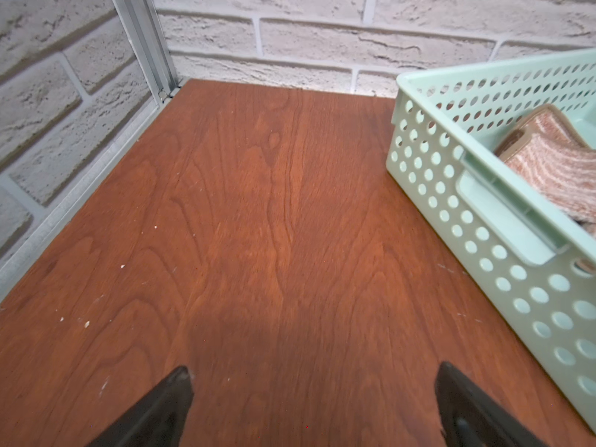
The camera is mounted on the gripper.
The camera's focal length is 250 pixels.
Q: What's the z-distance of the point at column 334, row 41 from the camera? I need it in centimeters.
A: 34.6
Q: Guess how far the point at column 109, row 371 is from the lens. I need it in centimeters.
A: 15.8
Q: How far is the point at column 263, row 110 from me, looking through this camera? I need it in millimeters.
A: 332
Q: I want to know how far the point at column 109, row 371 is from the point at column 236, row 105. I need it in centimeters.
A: 29.5
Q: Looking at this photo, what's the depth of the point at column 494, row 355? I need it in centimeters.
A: 15.1
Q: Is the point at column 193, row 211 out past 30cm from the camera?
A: no
